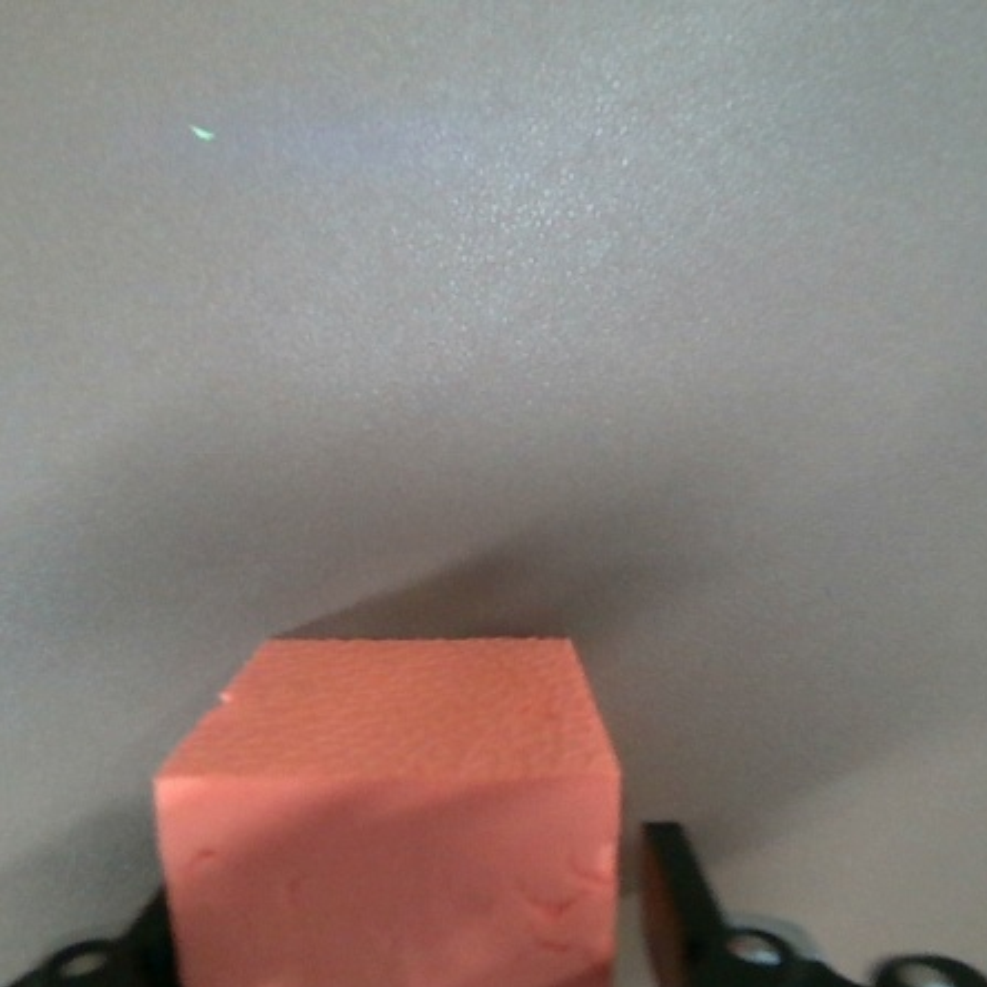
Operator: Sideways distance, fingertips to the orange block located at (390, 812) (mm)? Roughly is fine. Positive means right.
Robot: -4
